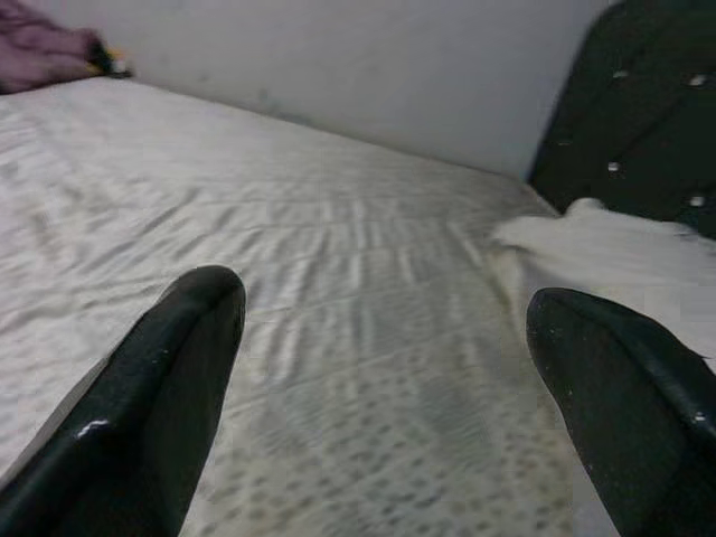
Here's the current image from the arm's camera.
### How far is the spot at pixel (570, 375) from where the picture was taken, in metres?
roughly 0.085 metres

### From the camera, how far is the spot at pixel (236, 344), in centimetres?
roughly 10.1 centimetres

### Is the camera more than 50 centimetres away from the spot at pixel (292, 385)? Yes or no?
no

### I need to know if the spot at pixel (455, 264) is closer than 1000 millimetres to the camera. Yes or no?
yes

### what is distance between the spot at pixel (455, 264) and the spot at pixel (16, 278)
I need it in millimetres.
roughly 571 millimetres

